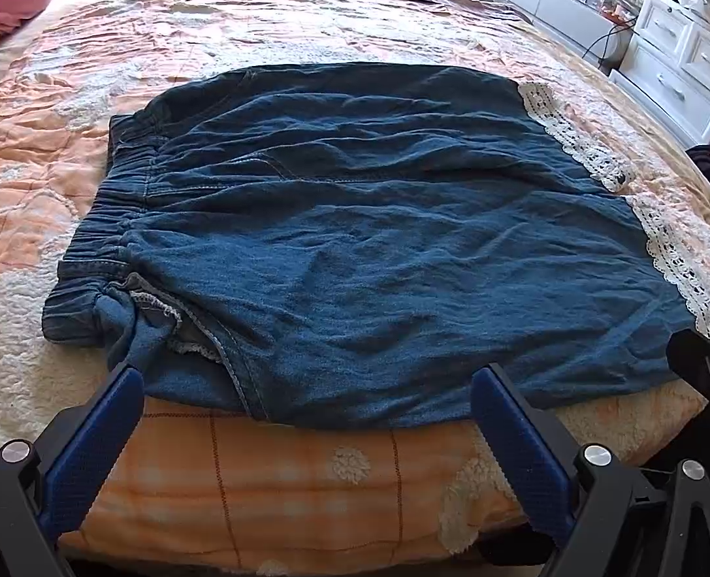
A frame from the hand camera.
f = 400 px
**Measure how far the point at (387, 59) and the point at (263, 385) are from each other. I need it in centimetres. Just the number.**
46.8

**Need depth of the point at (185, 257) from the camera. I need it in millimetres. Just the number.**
179

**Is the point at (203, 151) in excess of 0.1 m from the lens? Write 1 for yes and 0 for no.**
1

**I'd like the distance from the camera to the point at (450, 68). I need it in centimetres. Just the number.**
39.6

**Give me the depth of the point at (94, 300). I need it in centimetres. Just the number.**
15.4

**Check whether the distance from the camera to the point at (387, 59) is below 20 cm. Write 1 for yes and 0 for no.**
0

